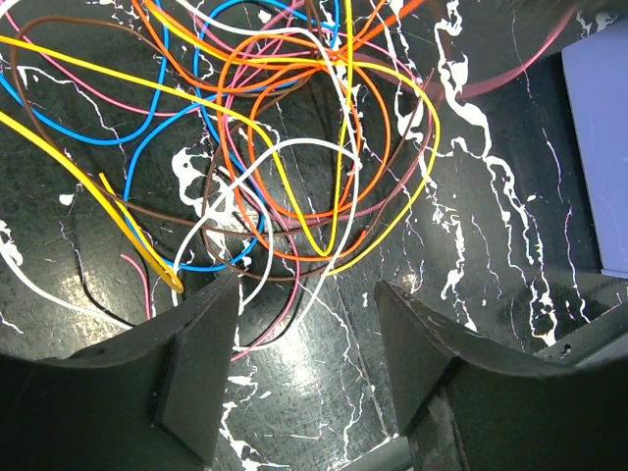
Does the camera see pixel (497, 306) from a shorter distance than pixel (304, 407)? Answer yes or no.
no

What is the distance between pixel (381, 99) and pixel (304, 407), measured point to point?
Close to 18.4 centimetres.

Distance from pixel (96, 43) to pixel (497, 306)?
About 27.6 centimetres.

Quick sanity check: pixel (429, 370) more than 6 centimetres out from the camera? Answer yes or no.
yes

